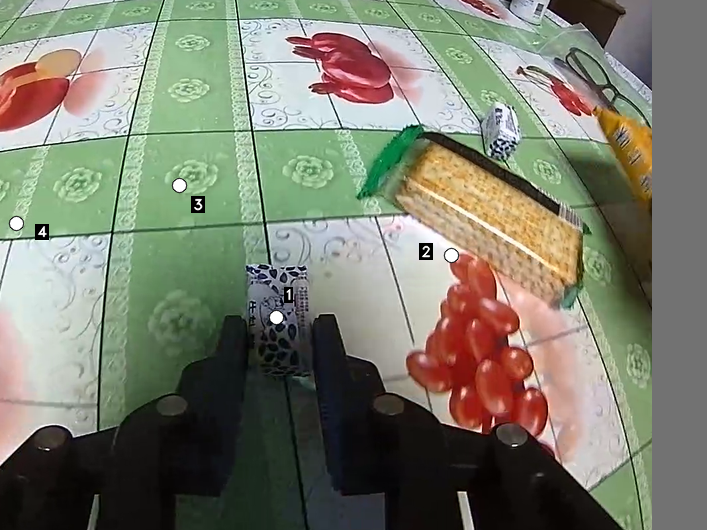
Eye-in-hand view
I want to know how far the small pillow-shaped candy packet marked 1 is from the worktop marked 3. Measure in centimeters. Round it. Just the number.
8
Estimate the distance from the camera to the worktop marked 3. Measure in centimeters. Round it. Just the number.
16
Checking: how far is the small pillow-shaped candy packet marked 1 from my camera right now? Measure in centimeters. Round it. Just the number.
13
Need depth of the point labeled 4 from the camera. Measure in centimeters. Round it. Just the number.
14
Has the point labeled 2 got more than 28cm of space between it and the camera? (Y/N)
N
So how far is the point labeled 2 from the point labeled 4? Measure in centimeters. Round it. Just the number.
18
